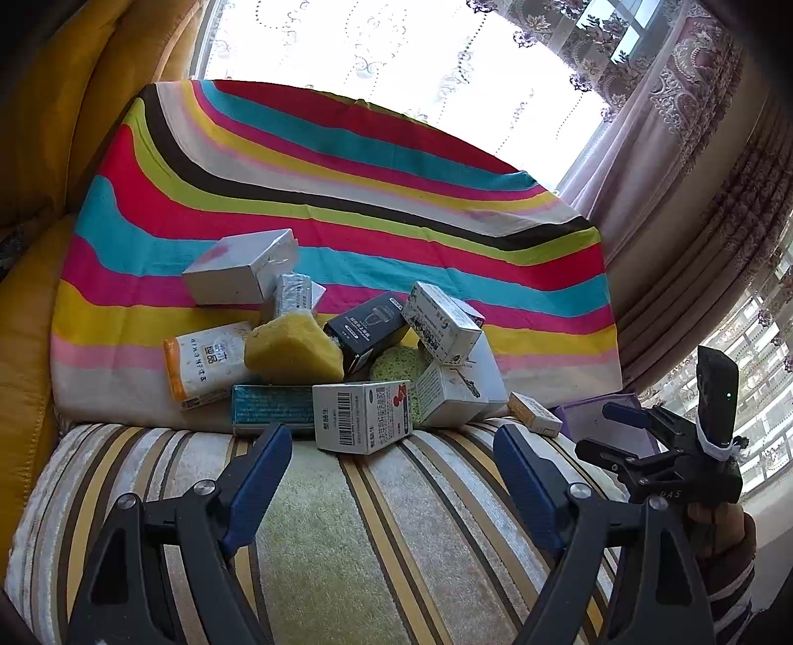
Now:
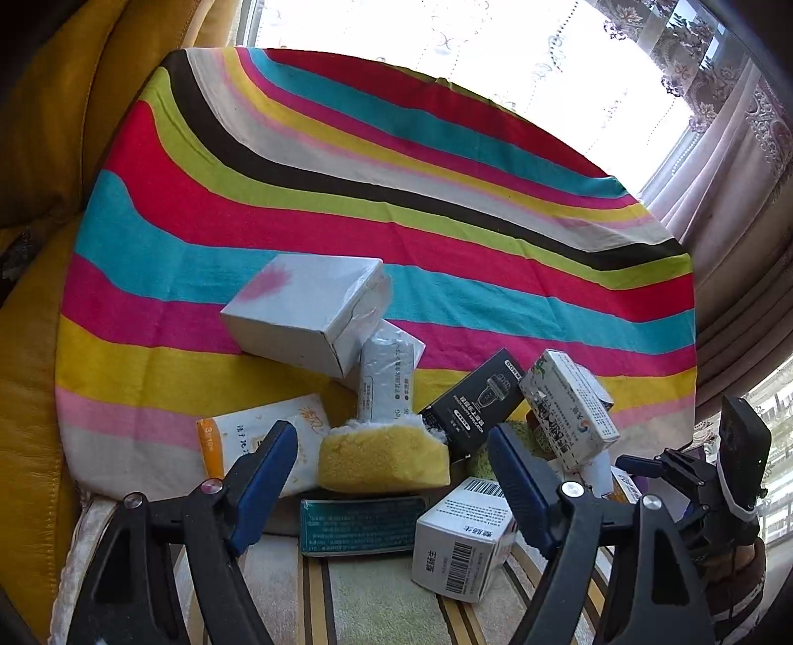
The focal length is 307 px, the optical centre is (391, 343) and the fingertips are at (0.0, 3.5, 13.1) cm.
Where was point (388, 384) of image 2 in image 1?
[292, 299]
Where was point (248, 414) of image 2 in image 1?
[199, 333]
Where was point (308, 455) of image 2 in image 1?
[238, 354]
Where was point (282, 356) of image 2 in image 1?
[224, 298]
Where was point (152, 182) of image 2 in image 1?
[130, 190]
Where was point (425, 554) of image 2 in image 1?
[321, 413]
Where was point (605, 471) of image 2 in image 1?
[493, 377]
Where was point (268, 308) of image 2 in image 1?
[215, 264]
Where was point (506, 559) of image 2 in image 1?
[402, 439]
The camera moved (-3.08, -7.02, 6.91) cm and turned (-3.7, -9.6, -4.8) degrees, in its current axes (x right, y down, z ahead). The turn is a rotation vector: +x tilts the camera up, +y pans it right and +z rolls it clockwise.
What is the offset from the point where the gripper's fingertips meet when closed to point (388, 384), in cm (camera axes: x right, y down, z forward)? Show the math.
Match in image 1: (292, 299)
Lens distortion: small
Corrected for the turn = (292, 299) rotated by (3.7, 9.6, 4.8) degrees = (350, 275)
Shift in y = 275 - 384 = -109 px
Pixels from centre = 275 - 343 = -68 px
Depth = (focal length · move down - pixels from centre · move ahead) / shift = (307 · (-7.02) - (-68) · 6.91) / (-109) = (-2155.14 - (-469.88)) / (-109) = -1685.26 / (-109) = 15.5 cm
Right of the camera = (x - centre x) · depth / focal length = (388 - 391) · 15.5 / 307 = -0.2 cm
Down from the camera = (y - centre y) · depth / focal length = (384 - 343) · 15.5 / 307 = 2.1 cm
From the fingertips = (right, down, depth) - fingertips = (-0.2, 2.1, 15.5) - (0.0, 3.5, 13.1) = (-0.2, -1.4, 2.4) cm
Between the fingers? no
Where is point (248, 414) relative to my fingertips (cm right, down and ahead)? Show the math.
Match in image 1: (199, 333)
Lens distortion: too large to triangulate
Estimated depth ≈ 14.9 cm
Right of the camera ≈ -7.7 cm
Down from the camera ≈ 3.8 cm
From the fingertips = (right, down, depth) - fingertips = (-7.7, 3.8, 14.9) - (0.0, 3.5, 13.1) = (-7.7, 0.3, 1.8) cm
Between the fingers? no
